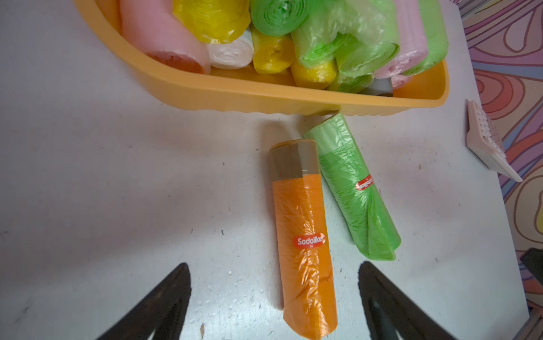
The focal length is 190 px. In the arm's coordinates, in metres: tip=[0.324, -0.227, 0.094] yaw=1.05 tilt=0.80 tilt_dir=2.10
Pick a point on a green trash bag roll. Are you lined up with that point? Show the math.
Green trash bag roll: pixel (376, 237)
Spot straight below the gripper: (230, 247)
Offset right in the picture: about 0.134 m
Offset up in the picture: about 0.003 m
Picture right, in the arm's axes = (cos(yaw), sin(yaw)) = (cos(1.05), sin(1.05)) = (0.498, 0.867)
Picture up, in the arm's axes = (-sin(yaw), cos(yaw)) = (-0.867, 0.498)
Move = offset right * picture right + offset up * picture up = 0.134 * (0.498, 0.867) + 0.003 * (-0.867, 0.498) = (0.064, 0.118) m
Target = tip + move = (0.324, -0.227) + (0.064, 0.118) = (0.388, -0.109) m
Length of the move = sqrt(0.064^2 + 0.118^2) = 0.134 m
Lined up (within 0.02 m)? 0.134 >= 0.02, so no
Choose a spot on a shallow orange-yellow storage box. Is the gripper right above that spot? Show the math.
Shallow orange-yellow storage box: pixel (240, 90)
Spot straight below the gripper: (230, 247)
Offset right in the picture: about -0.018 m (measured in the arm's xy plane; from this camera angle, the point appears right of the landing spot)
Offset up in the picture: about 0.093 m
Picture right, in the arm's axes = (cos(yaw), sin(yaw)) = (cos(1.05), sin(1.05)) = (0.498, 0.867)
Picture up, in the arm's axes = (-sin(yaw), cos(yaw)) = (-0.867, 0.498)
Move = offset right * picture right + offset up * picture up = -0.018 * (0.498, 0.867) + 0.093 * (-0.867, 0.498) = (-0.090, 0.031) m
Target = tip + move = (0.324, -0.227) + (-0.090, 0.031) = (0.234, -0.196) m
Length of the move = sqrt((-0.090)^2 + 0.031^2) = 0.095 m
Lined up (within 0.02 m)? 0.095 >= 0.02, so no
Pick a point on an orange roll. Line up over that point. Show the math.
Orange roll: pixel (310, 313)
Spot straight below the gripper: (230, 247)
Offset right in the picture: about 0.053 m
Offset up in the picture: about -0.044 m
Picture right, in the arm's axes = (cos(yaw), sin(yaw)) = (cos(1.05), sin(1.05)) = (0.498, 0.867)
Picture up, in the arm's axes = (-sin(yaw), cos(yaw)) = (-0.867, 0.498)
Move = offset right * picture right + offset up * picture up = 0.053 * (0.498, 0.867) + (-0.044) * (-0.867, 0.498) = (0.065, 0.024) m
Target = tip + move = (0.324, -0.227) + (0.065, 0.024) = (0.389, -0.203) m
Length of the move = sqrt(0.065^2 + 0.024^2) = 0.069 m
Already lined up (within 0.02 m)? 0.069 >= 0.02, so no
